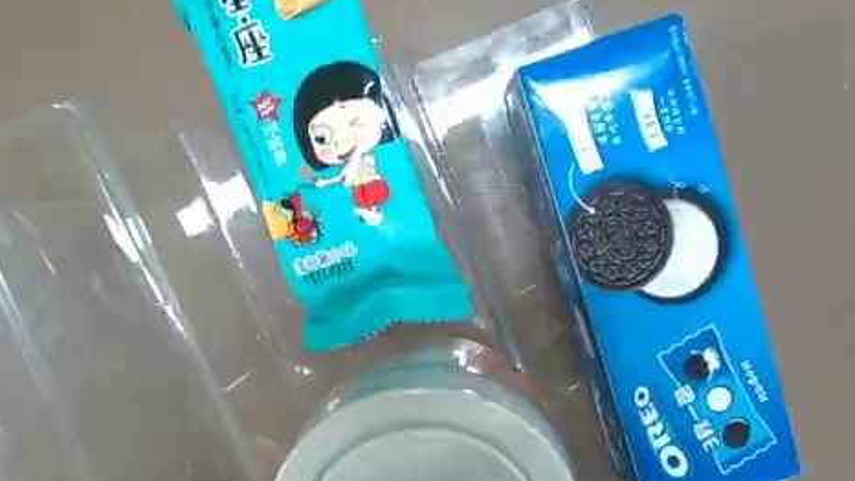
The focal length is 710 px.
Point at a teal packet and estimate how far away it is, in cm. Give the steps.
Pixel: (268, 2)
Edges: (244, 164), (396, 113)
Apparent size = √((396 − 244)² + (164 − 113)²) = 160 px
Physical size ≈ 4.7 cm
Distance from the camera = focal length × physical size ÷ apparent size = 710 × 4.7 ÷ 160 = 20.9 cm
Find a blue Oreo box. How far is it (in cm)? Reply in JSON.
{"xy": [648, 248], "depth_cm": 25.4}
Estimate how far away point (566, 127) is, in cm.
24.8
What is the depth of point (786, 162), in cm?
33.5
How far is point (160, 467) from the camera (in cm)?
34.2
